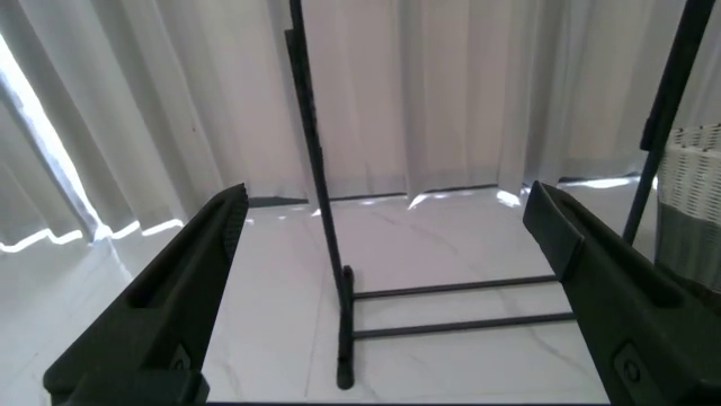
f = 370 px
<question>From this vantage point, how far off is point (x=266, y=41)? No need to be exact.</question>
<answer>Around 119 cm</answer>
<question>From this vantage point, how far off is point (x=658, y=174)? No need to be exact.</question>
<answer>Around 79 cm</answer>
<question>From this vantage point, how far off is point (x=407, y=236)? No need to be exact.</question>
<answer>Around 131 cm</answer>
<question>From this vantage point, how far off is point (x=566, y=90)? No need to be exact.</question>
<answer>Around 125 cm</answer>
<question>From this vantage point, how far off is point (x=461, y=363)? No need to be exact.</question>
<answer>Around 86 cm</answer>
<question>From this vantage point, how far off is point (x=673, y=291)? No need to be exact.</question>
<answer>Around 14 cm</answer>
